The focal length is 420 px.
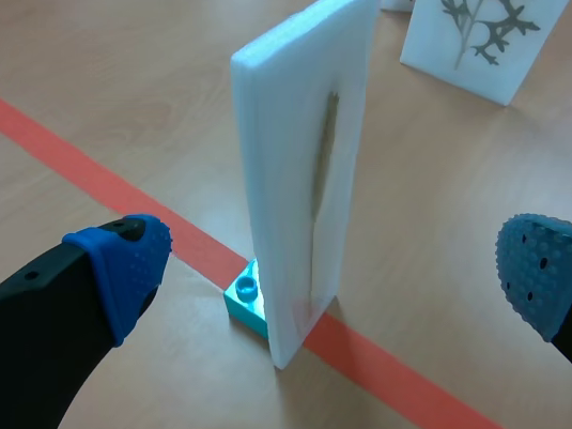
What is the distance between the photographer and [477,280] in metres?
0.211

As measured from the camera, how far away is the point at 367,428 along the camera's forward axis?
0.556ft

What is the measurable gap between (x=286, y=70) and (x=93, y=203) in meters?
0.195

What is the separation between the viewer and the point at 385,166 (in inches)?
10.25

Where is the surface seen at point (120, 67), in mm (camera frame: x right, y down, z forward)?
(-126, -112, 323)

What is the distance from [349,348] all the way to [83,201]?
0.167 metres

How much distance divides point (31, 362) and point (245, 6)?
0.377 meters

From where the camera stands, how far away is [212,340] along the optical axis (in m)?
0.193

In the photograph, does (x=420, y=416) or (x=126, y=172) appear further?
(x=126, y=172)

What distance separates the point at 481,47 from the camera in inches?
11.23

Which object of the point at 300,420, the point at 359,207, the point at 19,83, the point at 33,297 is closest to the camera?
the point at 33,297

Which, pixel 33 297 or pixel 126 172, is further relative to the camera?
pixel 126 172

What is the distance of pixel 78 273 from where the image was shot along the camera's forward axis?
0.271 feet

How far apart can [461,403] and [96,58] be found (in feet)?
1.110

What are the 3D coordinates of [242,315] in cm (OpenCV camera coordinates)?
(-2.0, 4.6, 19.1)

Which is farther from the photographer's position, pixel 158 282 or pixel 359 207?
pixel 359 207

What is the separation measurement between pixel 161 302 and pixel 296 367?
2.83 inches

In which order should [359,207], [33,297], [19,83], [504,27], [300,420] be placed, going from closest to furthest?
[33,297] < [300,420] < [359,207] < [504,27] < [19,83]

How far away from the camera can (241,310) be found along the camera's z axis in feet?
0.615

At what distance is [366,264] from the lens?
21.7 centimetres

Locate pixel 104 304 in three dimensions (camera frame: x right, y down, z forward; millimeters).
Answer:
(-39, 19, 90)

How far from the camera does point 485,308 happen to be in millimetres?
201

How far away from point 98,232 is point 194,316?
119 mm
